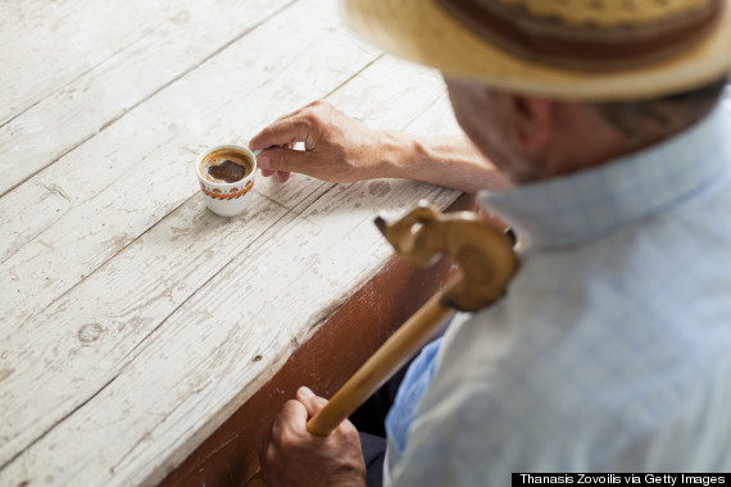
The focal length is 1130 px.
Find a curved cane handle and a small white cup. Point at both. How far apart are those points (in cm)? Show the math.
Curved cane handle: pixel (459, 244), depth ≈ 85.4 cm
Small white cup: pixel (223, 190), depth ≈ 108.6 cm
Offset across the image ≈ 21.4 cm
Depth offset = 108.6 - 85.4 = 23.2 cm
Distance = sqrt(offset across the image^2 + depth offset^2) = sqrt(21.4^2 + 23.2^2) = 31.6 cm
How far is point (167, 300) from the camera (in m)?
1.060
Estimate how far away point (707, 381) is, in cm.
78.4
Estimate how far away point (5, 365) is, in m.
1.011
